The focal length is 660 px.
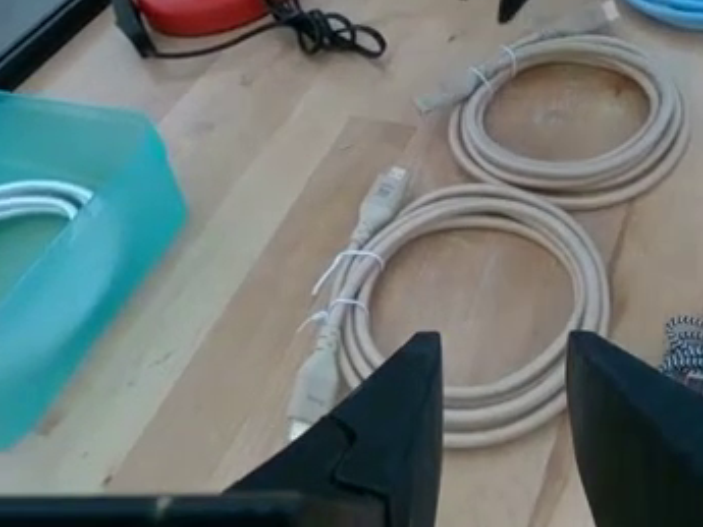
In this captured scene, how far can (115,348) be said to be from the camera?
37.4cm

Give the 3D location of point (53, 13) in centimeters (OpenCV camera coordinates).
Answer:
(-25.5, -21.8, 59.8)

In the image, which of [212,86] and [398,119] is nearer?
[398,119]

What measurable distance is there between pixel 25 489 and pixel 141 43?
0.35m

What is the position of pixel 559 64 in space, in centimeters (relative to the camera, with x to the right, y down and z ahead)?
(13.9, -13.4, 42.2)

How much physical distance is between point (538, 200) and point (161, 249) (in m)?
0.22

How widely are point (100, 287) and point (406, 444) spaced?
332 millimetres

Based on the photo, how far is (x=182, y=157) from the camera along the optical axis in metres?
0.46

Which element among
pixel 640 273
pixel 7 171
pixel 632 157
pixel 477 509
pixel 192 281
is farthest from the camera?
pixel 7 171

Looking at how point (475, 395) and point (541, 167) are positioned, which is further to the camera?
point (541, 167)

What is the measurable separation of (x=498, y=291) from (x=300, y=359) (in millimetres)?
105

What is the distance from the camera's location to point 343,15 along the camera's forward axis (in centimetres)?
52.1

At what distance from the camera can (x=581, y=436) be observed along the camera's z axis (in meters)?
0.10

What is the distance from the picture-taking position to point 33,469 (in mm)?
341

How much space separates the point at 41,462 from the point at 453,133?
0.28 meters

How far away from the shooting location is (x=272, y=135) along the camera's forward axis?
0.45 m

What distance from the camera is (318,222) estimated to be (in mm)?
391

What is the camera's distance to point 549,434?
11.02 inches

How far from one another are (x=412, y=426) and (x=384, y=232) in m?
0.29

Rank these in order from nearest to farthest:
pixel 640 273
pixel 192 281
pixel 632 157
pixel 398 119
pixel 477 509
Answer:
1. pixel 477 509
2. pixel 640 273
3. pixel 632 157
4. pixel 192 281
5. pixel 398 119

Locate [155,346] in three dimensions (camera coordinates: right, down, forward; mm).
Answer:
(-102, 44, 367)

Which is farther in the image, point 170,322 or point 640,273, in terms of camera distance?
point 170,322

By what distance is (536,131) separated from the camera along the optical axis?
0.39m
